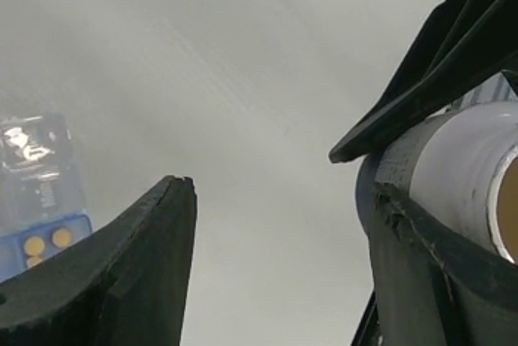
The distance separating the vial located at column 33, row 183 from the fingertips is 20 centimetres.
